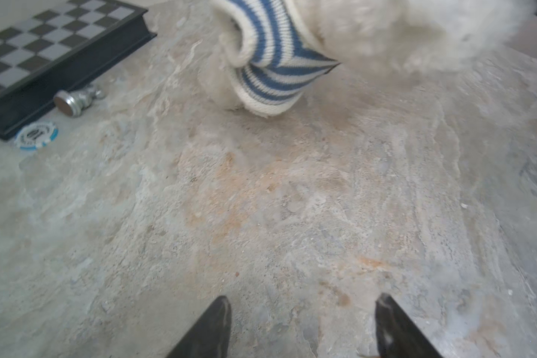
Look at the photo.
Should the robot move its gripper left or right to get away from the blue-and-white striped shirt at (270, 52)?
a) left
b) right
b) right
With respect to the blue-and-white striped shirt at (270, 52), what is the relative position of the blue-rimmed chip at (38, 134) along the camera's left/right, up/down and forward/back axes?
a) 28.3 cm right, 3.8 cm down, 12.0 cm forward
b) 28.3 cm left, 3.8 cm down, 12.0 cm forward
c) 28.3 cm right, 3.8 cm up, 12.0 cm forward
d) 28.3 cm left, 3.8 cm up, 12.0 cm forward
b) 28.3 cm left, 3.8 cm down, 12.0 cm forward
